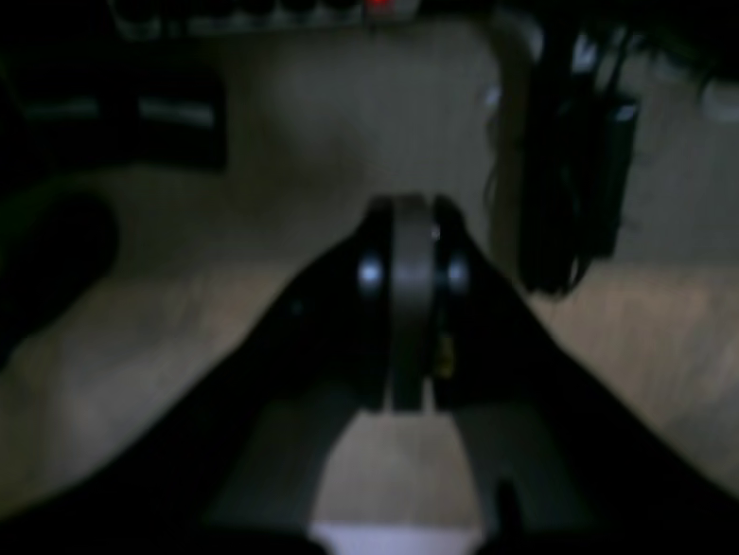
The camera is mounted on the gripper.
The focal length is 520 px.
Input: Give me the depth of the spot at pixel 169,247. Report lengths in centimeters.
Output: Around 75.0 cm
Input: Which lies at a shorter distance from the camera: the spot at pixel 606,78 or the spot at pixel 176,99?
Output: The spot at pixel 606,78
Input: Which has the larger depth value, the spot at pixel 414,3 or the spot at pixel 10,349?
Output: The spot at pixel 10,349
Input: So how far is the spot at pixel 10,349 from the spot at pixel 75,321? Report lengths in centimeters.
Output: Around 17.5 cm
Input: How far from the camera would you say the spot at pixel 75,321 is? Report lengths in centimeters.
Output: Around 82.8 cm
